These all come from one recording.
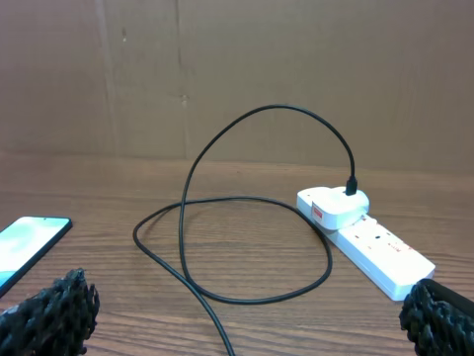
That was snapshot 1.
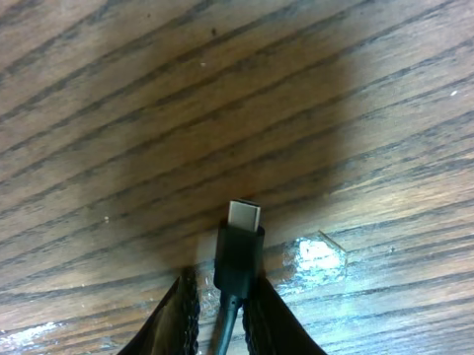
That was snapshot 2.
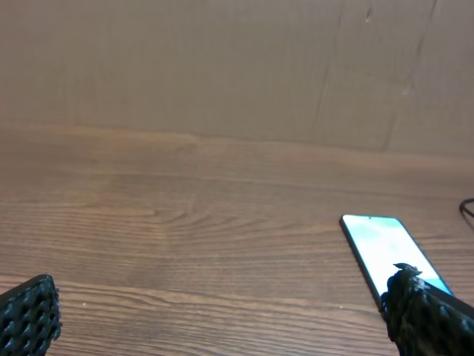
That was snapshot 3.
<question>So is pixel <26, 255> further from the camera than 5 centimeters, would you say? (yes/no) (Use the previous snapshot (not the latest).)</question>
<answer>yes</answer>
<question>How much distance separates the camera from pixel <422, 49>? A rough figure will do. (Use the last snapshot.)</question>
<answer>56 centimeters</answer>
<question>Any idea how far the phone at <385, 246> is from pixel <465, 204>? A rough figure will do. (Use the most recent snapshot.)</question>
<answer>21 centimeters</answer>
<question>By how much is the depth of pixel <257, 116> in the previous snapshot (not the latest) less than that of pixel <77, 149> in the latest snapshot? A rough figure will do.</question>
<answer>44 centimeters</answer>
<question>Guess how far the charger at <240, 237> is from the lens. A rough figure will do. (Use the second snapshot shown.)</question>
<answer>8 centimeters</answer>
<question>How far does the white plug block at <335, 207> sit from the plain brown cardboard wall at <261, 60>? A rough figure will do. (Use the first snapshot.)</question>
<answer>31 centimeters</answer>
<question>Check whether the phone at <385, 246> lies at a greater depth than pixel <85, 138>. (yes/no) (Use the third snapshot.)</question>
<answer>no</answer>
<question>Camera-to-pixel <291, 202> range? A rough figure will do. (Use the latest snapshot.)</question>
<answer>45 centimeters</answer>
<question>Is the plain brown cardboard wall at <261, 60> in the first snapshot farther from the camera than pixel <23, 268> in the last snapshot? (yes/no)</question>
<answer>yes</answer>
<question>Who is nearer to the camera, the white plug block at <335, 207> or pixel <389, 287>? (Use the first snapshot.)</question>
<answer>pixel <389, 287></answer>
